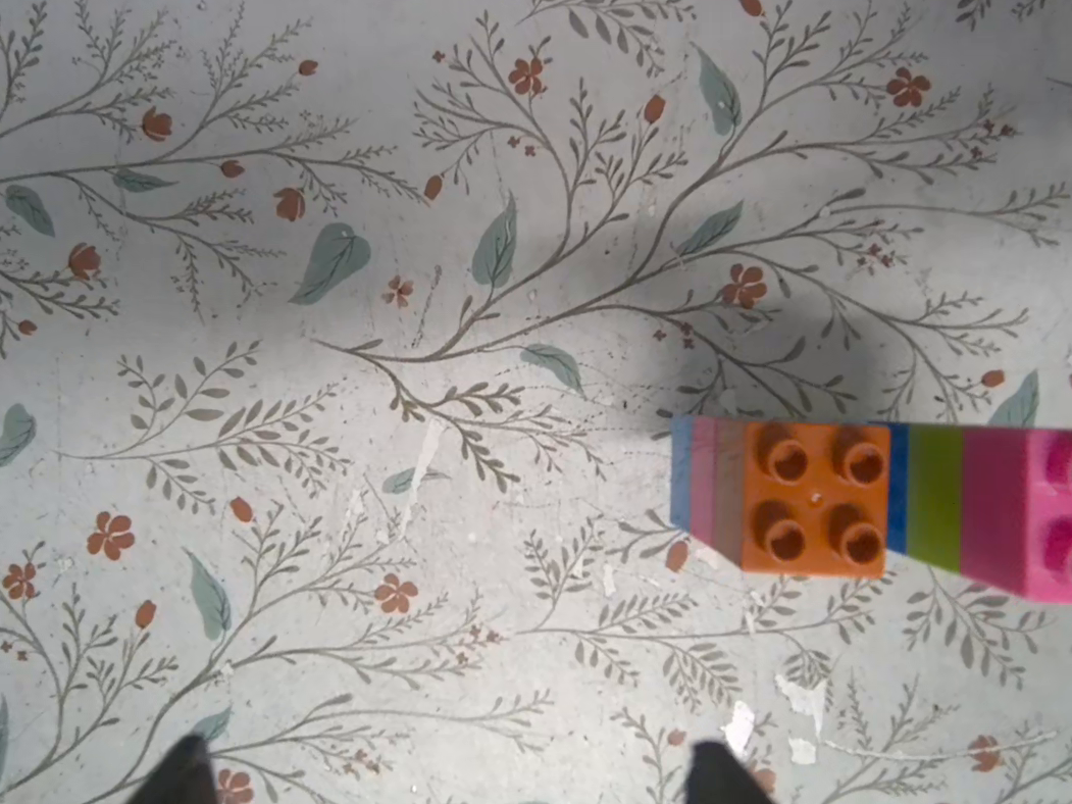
Give your best guess for how wide the orange brick is. Answer in cm. Round it. Leave out the unit.
Answer: 3
Distance of the orange brick from the lens? Answer in cm. Round it. Leave out the unit.
Answer: 15
